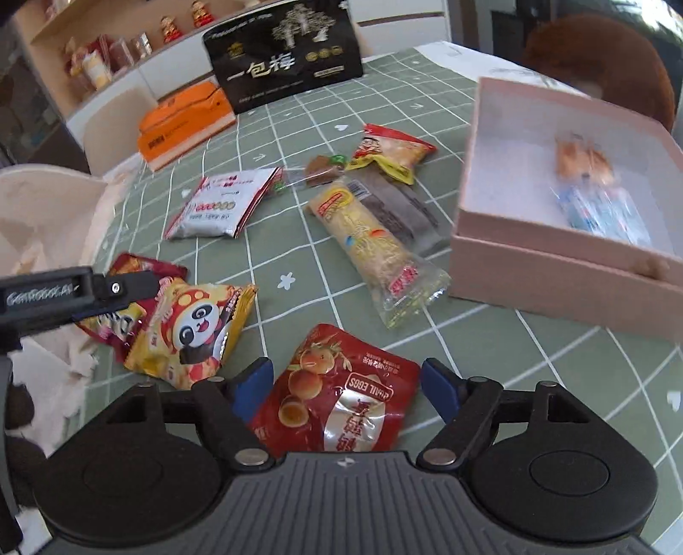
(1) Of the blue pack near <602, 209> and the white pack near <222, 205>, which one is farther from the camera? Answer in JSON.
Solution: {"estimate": "white pack"}
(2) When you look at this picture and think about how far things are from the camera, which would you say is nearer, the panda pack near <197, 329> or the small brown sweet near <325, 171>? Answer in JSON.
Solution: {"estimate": "panda pack"}
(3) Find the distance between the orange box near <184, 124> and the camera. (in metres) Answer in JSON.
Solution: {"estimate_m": 0.385}
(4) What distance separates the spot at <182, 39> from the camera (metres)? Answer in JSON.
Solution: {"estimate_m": 0.804}
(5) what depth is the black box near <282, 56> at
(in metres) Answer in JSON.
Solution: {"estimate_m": 0.404}
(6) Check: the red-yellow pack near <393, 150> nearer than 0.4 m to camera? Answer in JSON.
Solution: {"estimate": true}
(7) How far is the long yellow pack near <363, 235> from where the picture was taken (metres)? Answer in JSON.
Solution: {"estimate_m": 0.196}
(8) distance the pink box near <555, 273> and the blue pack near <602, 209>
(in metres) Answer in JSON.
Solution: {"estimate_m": 0.107}
